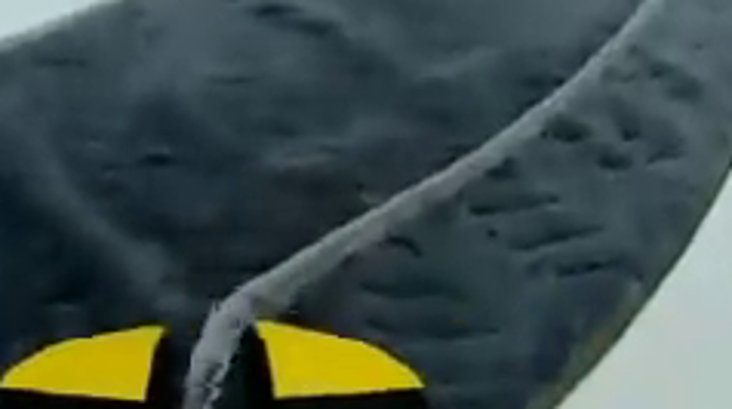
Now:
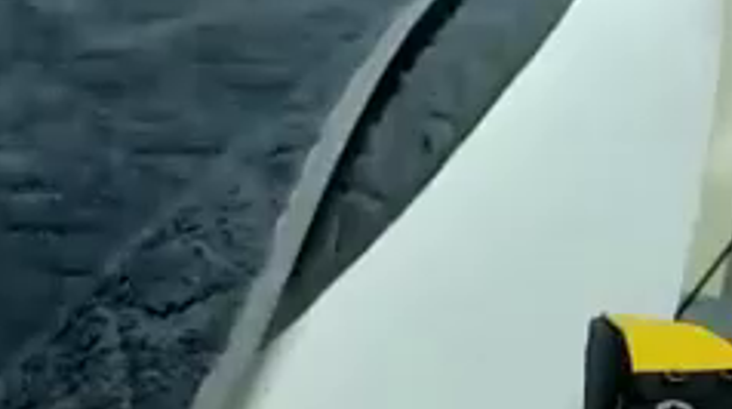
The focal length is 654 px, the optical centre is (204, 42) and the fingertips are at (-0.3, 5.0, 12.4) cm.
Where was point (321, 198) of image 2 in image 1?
[648, 201]
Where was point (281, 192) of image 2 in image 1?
[615, 201]
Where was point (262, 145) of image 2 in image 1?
[594, 159]
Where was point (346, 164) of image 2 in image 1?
[665, 169]
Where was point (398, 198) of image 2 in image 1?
[707, 194]
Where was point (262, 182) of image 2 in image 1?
[603, 195]
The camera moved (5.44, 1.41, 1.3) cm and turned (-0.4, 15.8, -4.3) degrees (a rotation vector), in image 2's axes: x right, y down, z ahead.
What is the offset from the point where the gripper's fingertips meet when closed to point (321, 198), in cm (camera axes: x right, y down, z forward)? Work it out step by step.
In image 1: (648, 201)
Lens distortion: too large to triangulate
Estimated depth ≈ 18.7 cm
Right of the camera ≈ 3.5 cm
Down from the camera ≈ 4.6 cm
Offset = (right, down, depth) - fingertips = (3.5, 4.6, 18.7) - (-0.3, 5.0, 12.4) = (3.8, -0.4, 6.3) cm
Would closing now pinch that exact spot? no
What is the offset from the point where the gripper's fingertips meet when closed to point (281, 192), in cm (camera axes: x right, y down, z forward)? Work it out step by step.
In image 1: (615, 201)
Lens distortion: too large to triangulate
Estimated depth ≈ 18.8 cm
Right of the camera = (x - centre x) * depth / focal length = (281 - 204) * 18.8 / 654 = 2.2 cm
Down from the camera = (y - centre y) * depth / focal length = (192 - 42) * 18.8 / 654 = 4.3 cm
Offset = (right, down, depth) - fingertips = (2.2, 4.3, 18.8) - (-0.3, 5.0, 12.4) = (2.5, -0.7, 6.4) cm
Would closing now pinch that exact spot? no
